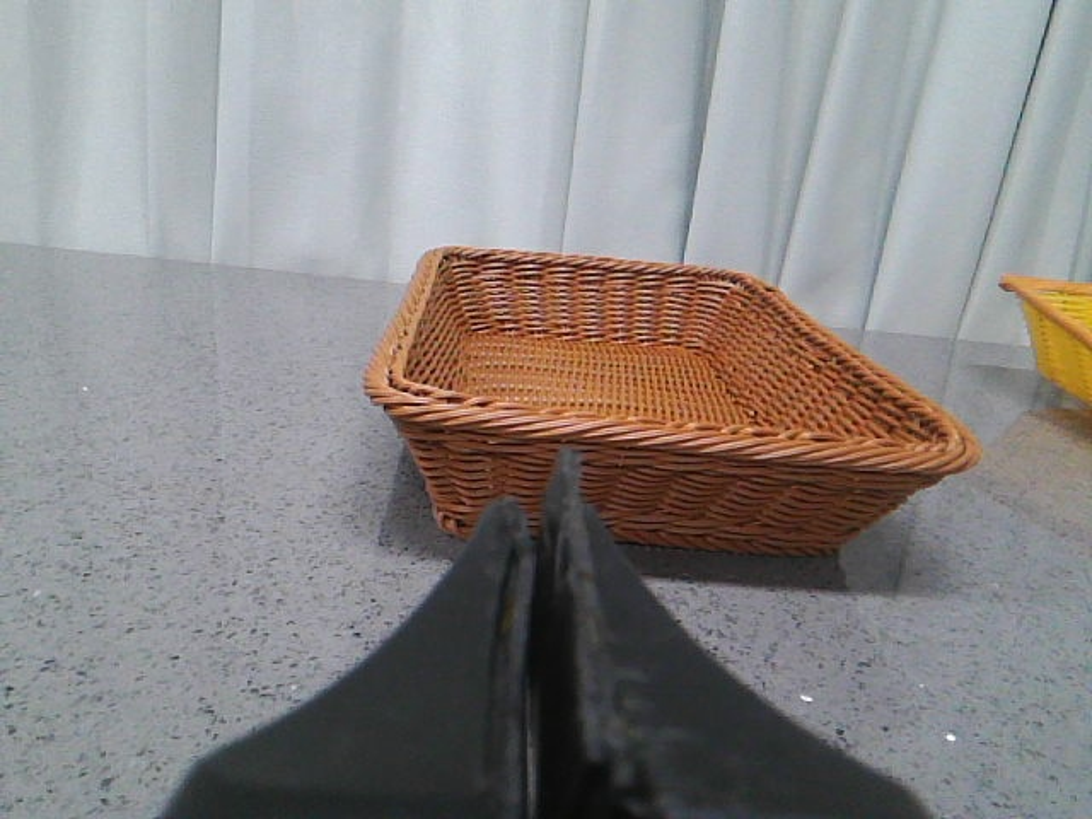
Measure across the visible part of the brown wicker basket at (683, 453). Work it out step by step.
Real span ≈ 24.4 cm
Edge pixels: (363, 386), (960, 420)
Span in pixels = √((960 - 363)² + (420 - 386)²) = 598 px
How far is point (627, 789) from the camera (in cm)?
5.5
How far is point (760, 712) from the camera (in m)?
0.066
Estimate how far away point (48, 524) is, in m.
0.319
